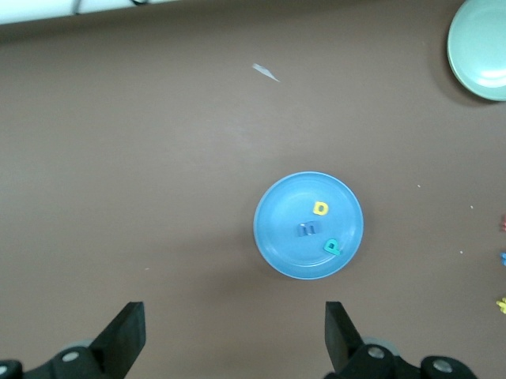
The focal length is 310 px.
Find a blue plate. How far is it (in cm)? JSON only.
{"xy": [308, 224], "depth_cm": 56.8}
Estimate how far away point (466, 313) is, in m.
0.594
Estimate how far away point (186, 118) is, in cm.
56.3
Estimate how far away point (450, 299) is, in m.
0.592
